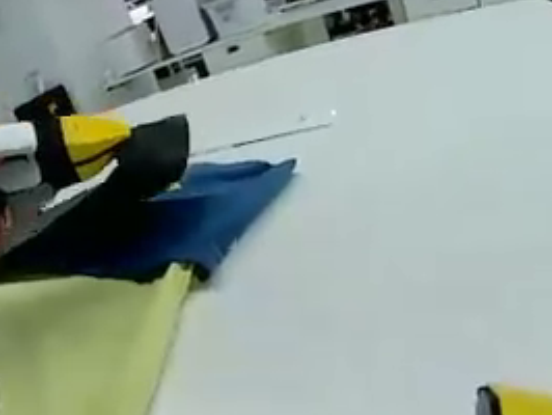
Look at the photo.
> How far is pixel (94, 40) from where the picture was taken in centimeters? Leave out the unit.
272.6
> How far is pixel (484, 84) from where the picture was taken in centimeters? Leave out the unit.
41.5
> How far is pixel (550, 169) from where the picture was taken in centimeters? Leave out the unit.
24.3
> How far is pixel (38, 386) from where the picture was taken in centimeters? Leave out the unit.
20.5
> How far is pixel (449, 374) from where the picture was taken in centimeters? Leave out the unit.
15.2
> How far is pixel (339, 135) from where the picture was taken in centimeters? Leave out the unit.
41.7
